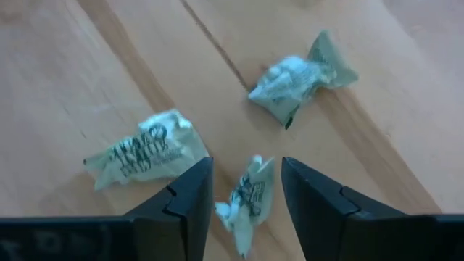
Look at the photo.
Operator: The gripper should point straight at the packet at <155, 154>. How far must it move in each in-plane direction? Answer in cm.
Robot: left by 4.5; up by 0.6
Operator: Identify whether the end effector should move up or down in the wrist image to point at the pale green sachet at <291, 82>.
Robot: up
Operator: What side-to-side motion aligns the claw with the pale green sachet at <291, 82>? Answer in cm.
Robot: right by 1.7
